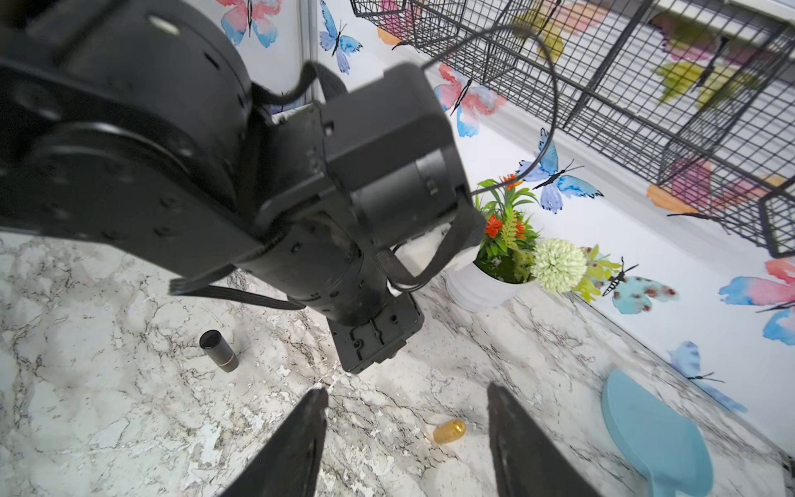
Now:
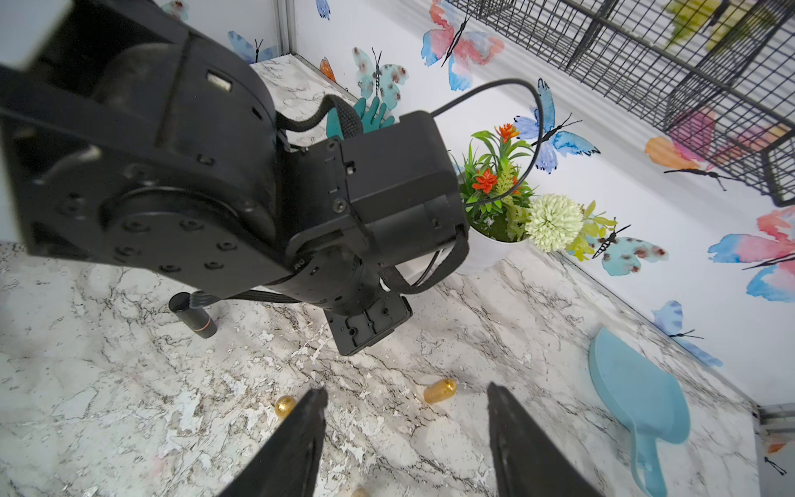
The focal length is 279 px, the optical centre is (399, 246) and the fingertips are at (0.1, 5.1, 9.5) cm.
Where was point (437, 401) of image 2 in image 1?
[446, 442]
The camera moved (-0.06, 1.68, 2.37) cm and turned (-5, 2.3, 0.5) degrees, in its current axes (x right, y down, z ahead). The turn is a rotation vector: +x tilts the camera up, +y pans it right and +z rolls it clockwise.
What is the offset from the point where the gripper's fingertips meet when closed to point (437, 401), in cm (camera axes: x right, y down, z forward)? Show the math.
Same point in image 1: (446, 442)
Lens distortion: small
Corrected for the turn = (446, 442) rotated by (5, -2.3, -0.5) degrees = (434, 406)
Parallax in y = 406 − 401 = 5 px, too small to triangulate
Depth ≈ 31.8 cm
Right of the camera ≈ 4.4 cm
Down from the camera ≈ 16.5 cm
Offset = (right, down, depth) − fingertips = (4.4, 16.5, 31.8) − (0.1, 5.1, 9.5) = (4.3, 11.4, 22.3) cm
Between the fingers? no
